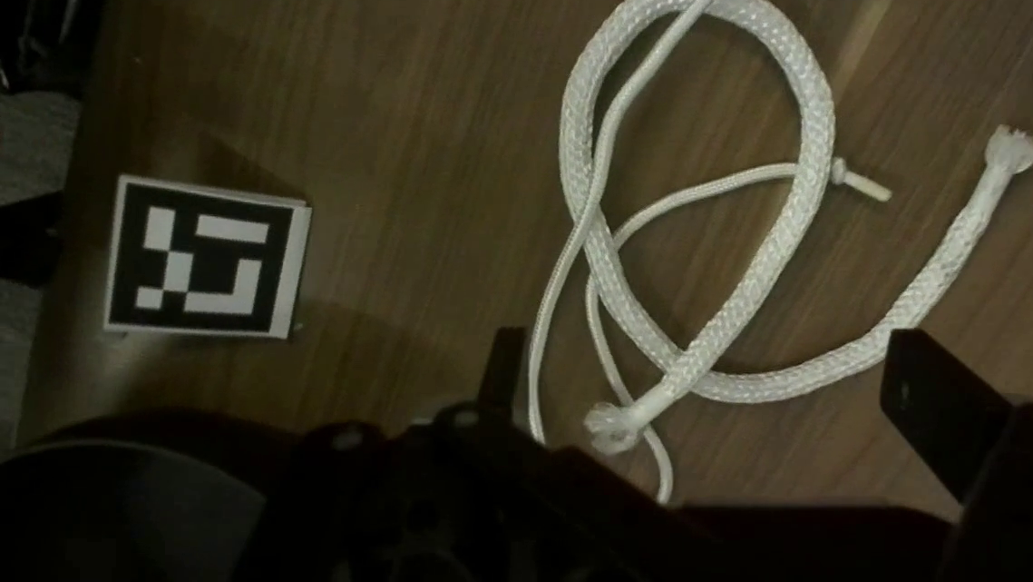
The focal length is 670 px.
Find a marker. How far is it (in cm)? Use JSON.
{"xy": [202, 256], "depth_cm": 28.0}
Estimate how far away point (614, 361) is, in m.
0.325
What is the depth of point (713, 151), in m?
0.298
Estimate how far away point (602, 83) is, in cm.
28.7
